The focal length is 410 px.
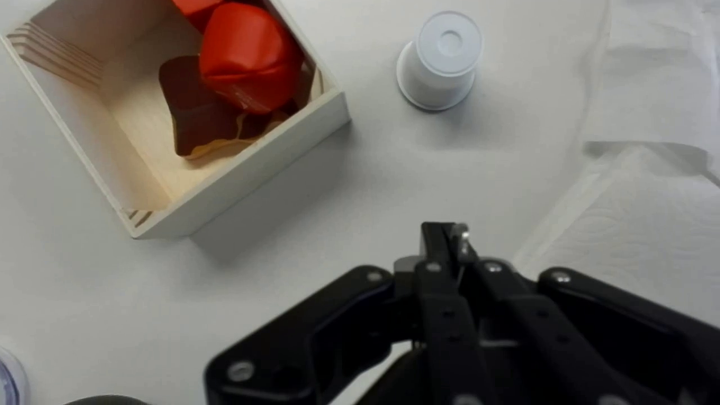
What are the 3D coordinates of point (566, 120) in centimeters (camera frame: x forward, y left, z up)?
(26.5, -13.0, 5.4)

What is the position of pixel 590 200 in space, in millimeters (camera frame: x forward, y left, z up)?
(244, -134, 2)

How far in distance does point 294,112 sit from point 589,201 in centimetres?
18.6

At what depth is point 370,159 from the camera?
0.27 metres

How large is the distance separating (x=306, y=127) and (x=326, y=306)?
13.7cm

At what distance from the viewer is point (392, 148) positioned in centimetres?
26.7

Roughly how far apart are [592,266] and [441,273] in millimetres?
174

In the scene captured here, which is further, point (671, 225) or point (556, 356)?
point (671, 225)

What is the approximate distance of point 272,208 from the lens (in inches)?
10.55

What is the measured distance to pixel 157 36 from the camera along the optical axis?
10.74 inches

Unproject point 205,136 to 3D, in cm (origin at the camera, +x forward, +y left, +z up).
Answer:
(25.7, 9.8, 4.2)

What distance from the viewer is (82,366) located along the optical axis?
267 millimetres

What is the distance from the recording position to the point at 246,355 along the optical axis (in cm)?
8.9

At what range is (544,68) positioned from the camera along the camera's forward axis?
26.7 centimetres

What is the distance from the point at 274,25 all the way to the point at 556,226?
203mm

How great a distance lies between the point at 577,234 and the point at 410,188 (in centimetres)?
10.4

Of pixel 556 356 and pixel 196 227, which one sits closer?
pixel 556 356

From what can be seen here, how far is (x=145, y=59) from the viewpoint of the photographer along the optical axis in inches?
10.72

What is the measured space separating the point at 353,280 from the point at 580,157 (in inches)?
8.26

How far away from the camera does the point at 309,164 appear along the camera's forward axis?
0.881 feet

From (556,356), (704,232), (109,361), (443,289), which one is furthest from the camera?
(109,361)

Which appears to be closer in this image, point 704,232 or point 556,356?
point 556,356

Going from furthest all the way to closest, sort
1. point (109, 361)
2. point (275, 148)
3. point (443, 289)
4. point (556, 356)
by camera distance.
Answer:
point (109, 361) > point (275, 148) > point (443, 289) > point (556, 356)
